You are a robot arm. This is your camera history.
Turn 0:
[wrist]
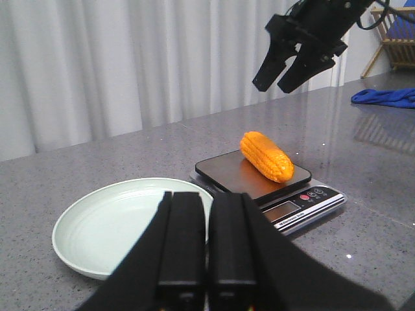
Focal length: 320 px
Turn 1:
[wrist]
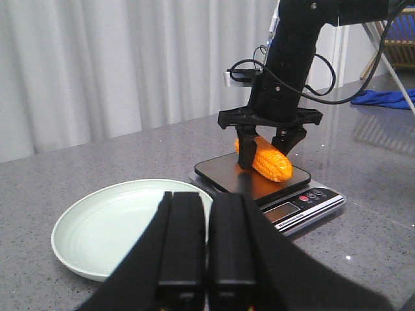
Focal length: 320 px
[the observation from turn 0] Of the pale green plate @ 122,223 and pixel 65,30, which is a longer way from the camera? Pixel 65,30
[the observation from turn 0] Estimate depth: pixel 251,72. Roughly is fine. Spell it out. Ninety-seven centimetres
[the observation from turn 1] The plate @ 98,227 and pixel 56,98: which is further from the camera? Pixel 56,98
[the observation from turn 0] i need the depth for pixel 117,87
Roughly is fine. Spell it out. Seventy-five centimetres
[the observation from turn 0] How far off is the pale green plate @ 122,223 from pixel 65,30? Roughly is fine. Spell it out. Forty-three centimetres
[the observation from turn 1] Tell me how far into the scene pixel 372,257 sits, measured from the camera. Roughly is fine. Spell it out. Thirty-six centimetres
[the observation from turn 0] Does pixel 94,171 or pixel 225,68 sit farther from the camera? Pixel 225,68
